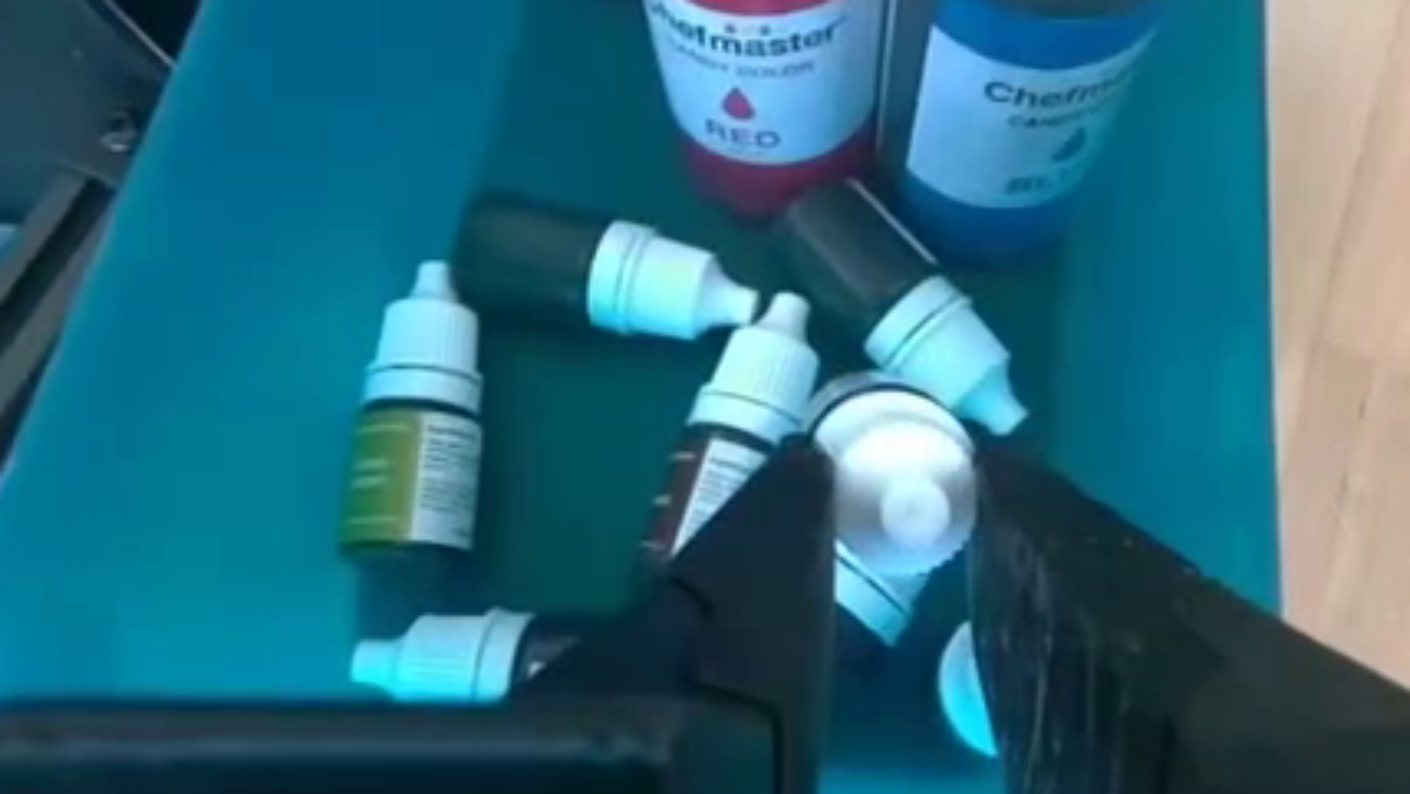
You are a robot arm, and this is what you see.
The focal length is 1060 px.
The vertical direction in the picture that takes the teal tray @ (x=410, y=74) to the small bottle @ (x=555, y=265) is down.
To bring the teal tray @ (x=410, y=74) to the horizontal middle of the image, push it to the right.
